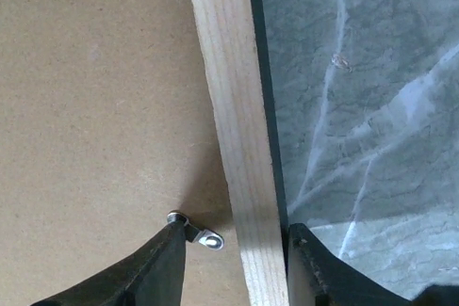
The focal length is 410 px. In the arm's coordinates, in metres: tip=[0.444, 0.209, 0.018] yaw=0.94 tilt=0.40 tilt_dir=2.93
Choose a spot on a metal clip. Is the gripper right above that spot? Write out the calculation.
Metal clip: pixel (205, 235)
Where the gripper would land: (238, 230)
Error right in the picture ≈ -0.014 m
Error up in the picture ≈ -0.009 m
Picture right, in the arm's axes = (cos(yaw), sin(yaw)) = (cos(0.94), sin(0.94)) = (0.590, 0.808)
Picture up, in the arm's axes = (-sin(yaw), cos(yaw)) = (-0.808, 0.590)
Move = error right · picture right + error up · picture up = -0.014 · (0.590, 0.808) + (-0.009) · (-0.808, 0.590) = (-0.001, -0.017) m
New position = tip + move = (0.444, 0.209) + (-0.001, -0.017) = (0.443, 0.192) m
Distance to move = √((-0.001)² + (-0.017)²) = 0.017 m
Lined up (within 0.02 m)? 0.017 < 0.02, so yes
